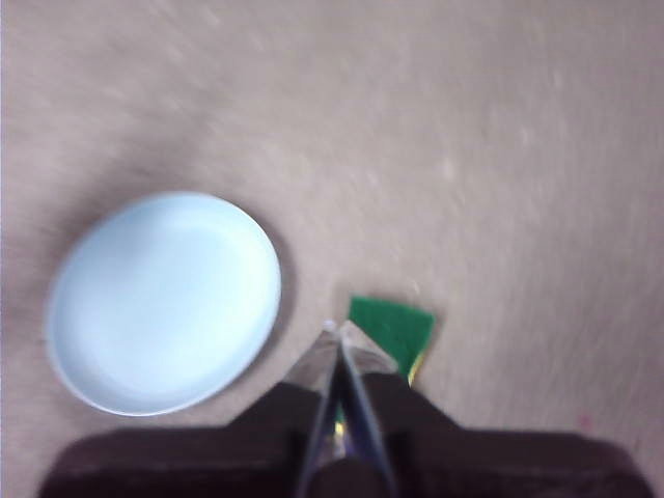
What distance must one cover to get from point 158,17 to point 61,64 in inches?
5.33

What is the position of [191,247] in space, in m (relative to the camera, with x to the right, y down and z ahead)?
(-0.140, 0.000, 0.441)

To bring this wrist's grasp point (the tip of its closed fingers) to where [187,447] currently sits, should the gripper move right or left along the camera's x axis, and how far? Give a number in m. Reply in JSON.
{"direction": "left", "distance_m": 0.018}

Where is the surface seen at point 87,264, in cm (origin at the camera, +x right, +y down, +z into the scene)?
(-22.8, 1.5, 42.5)

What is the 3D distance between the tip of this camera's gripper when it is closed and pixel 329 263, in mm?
296

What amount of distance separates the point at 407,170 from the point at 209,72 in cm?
27.5

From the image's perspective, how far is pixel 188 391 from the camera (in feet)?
1.22

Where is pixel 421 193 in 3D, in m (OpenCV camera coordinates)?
(0.079, -0.053, 0.455)

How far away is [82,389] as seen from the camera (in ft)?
1.21

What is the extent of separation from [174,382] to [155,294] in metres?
0.09

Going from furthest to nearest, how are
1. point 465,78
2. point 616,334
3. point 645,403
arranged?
point 465,78, point 616,334, point 645,403

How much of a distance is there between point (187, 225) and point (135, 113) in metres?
0.18

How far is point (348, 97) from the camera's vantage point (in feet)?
1.72

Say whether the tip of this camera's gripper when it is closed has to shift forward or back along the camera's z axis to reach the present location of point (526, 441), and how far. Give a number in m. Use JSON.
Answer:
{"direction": "back", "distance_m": 0.077}

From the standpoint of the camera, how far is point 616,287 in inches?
15.44

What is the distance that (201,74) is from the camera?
559 millimetres

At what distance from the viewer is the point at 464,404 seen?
36.2 centimetres

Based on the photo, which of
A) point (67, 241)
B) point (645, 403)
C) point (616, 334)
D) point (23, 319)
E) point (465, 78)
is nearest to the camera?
point (645, 403)

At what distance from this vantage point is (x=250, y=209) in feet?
1.52

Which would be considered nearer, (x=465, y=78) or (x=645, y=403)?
(x=645, y=403)

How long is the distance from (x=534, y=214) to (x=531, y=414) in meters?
0.18

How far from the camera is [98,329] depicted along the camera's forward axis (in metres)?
0.41

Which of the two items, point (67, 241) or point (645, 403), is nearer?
point (645, 403)

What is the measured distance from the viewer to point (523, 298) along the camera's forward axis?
396 millimetres

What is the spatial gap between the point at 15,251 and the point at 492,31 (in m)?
0.57

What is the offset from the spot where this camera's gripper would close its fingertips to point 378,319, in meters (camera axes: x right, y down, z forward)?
(0.030, 0.030, 0.230)

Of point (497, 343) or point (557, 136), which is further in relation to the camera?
point (557, 136)
